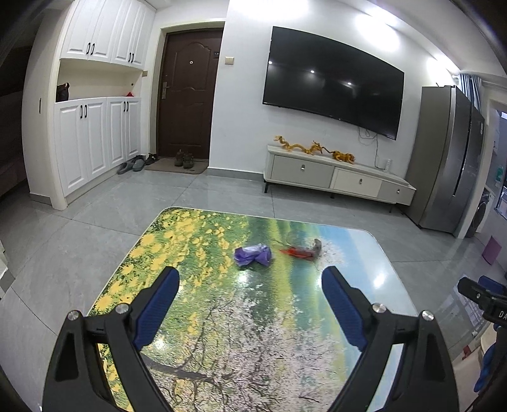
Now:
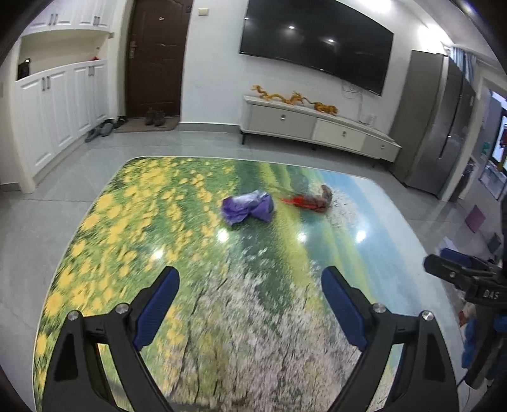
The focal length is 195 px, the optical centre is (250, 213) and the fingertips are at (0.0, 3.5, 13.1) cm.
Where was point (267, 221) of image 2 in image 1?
[266, 265]
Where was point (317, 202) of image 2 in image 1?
[307, 253]
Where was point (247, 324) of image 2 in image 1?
[240, 329]
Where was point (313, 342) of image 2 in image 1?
[284, 347]
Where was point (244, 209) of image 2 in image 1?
[250, 256]
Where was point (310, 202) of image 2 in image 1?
[301, 253]
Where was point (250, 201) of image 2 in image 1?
[254, 251]
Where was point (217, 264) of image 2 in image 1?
[227, 291]
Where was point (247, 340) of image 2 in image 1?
[239, 338]
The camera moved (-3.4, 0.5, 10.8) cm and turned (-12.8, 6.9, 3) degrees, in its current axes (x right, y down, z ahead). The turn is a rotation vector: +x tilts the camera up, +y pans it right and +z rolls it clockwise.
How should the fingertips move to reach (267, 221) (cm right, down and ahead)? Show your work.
Match in image 1: (266, 265)
Lens distortion: small
Without the rotation = (266, 265) rotated by (12.8, -6.9, -3) degrees = (244, 220)
Shift in x = 244 - 267 = -23 px
Pixels from centre = 244 - 250 = -6 px
Depth = (focal length * move right - pixels from centre * move ahead) / shift = (195 * (-3.4) - (-6) * 10.8) / (-23) = (-663 - (-64.8)) / (-23) = -598.2 / (-23) = 26.0 cm
Right of the camera = (x - centre x) * depth / focal length = (267 - 250) * 26.0 / 195 = 2.3 cm
Down from the camera = (y - centre y) * depth / focal length = (221 - 213) * 26.0 / 195 = 1.1 cm
From the fingertips = (right, down, depth) - fingertips = (2.3, 1.1, 26.0) - (0.0, 3.5, 13.1) = (2.3, -2.4, 12.9) cm
Between the fingers? no
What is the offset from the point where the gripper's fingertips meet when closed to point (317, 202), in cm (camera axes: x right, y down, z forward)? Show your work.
Match in image 1: (307, 253)
Lens distortion: small
Without the rotation = (307, 253) rotated by (12.8, -6.9, -3) degrees = (282, 206)
Shift in x = 282 - 317 = -35 px
Pixels from centre = 282 - 250 = 32 px
Depth = (focal length * move right - pixels from centre * move ahead) / shift = (195 * (-3.4) - 32 * 10.8) / (-35) = (-663 - 345.6) / (-35) = -1008.6 / (-35) = 28.8 cm
Right of the camera ~ 10.4 cm
Down from the camera ~ -1.7 cm
From the fingertips = (right, down, depth) - fingertips = (10.4, -1.7, 28.8) - (0.0, 3.5, 13.1) = (10.4, -5.2, 15.7) cm
Between the fingers? no
